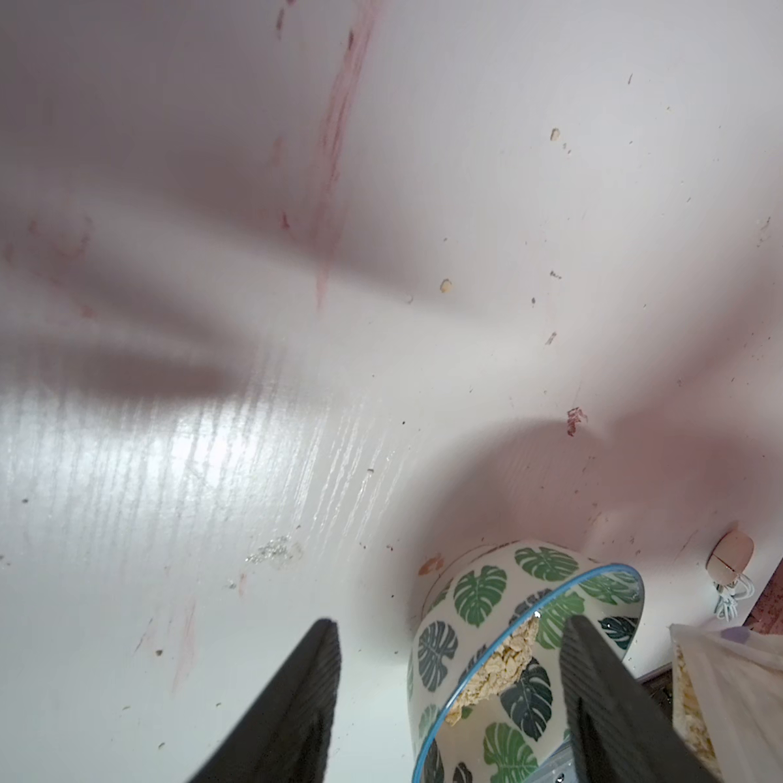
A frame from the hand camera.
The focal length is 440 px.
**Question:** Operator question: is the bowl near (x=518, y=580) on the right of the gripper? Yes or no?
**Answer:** Yes

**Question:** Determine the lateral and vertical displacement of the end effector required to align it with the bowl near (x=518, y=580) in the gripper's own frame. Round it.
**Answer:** Right: 2 centimeters, down: 4 centimeters

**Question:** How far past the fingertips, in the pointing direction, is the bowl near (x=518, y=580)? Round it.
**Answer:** 5 centimeters

